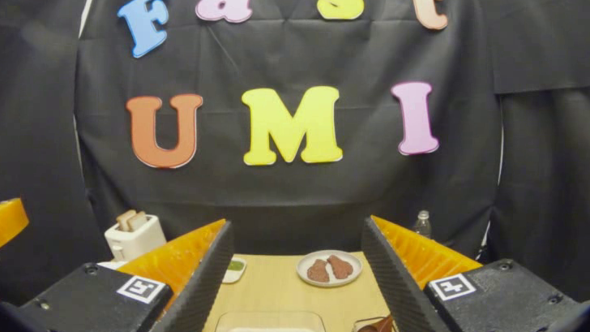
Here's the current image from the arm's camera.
The point at (x=126, y=122) is at a depth of 84.9 cm.
Measured from the camera, the point at (x=292, y=27) is 85.7 cm away.
Comparing the point at (x=115, y=228) and the point at (x=158, y=157), the more distant object is the point at (x=158, y=157).
The camera sees the point at (x=495, y=185) at a depth of 91.2 cm.
The distance from the camera to the point at (x=333, y=233) comes out to 95.4 cm.
Measured in 3D, the distance from the point at (x=389, y=196) to the point at (x=292, y=27) is 82.5 cm.
From where the picture was taken, the point at (x=389, y=196) is about 93.8 cm away.
